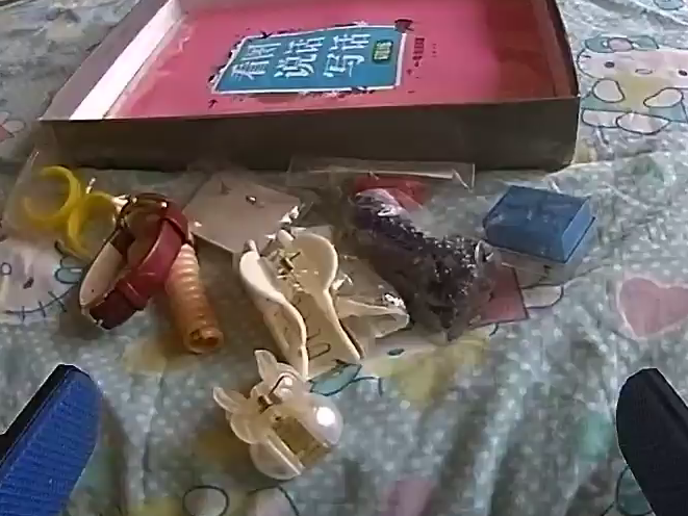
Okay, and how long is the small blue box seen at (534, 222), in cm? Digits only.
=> 4.8
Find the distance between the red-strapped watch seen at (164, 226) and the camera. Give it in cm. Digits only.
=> 29.2
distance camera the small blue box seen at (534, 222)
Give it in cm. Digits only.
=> 26.9
